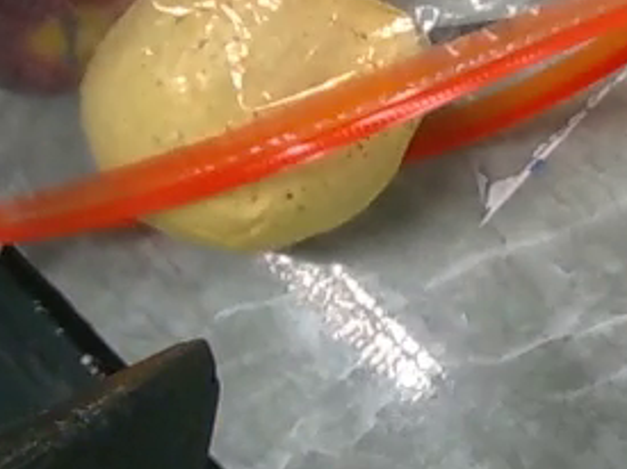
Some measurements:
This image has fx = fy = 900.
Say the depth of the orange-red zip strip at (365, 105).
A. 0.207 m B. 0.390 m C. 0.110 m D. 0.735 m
A
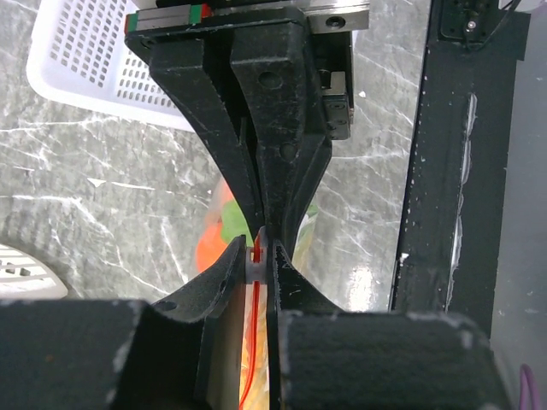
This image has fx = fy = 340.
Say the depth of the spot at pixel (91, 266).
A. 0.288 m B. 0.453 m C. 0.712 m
B
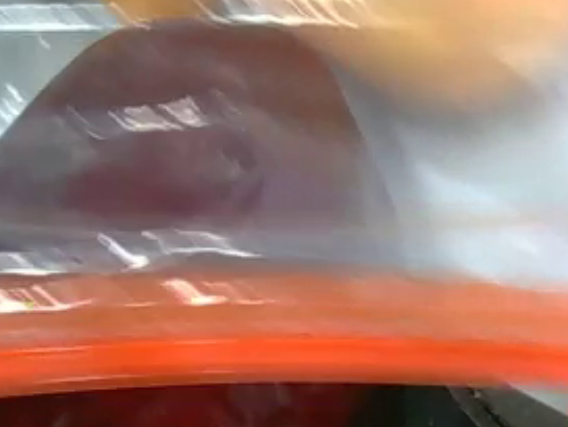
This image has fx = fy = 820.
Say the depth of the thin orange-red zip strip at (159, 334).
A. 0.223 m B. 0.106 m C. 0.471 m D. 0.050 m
B
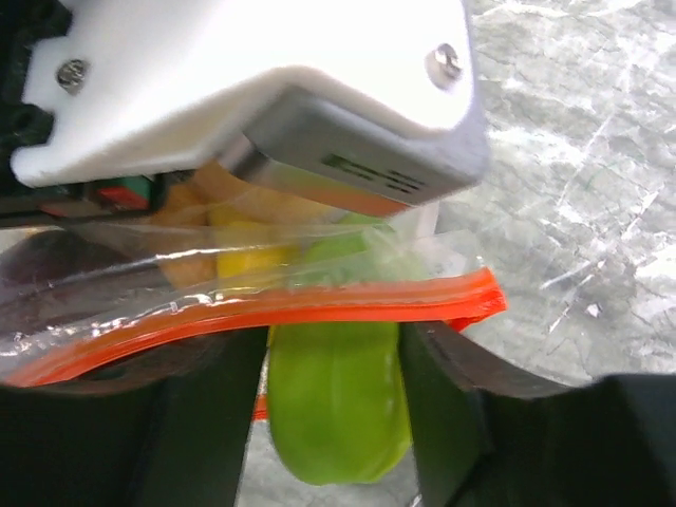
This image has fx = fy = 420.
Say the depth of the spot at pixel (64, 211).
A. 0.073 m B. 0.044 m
A
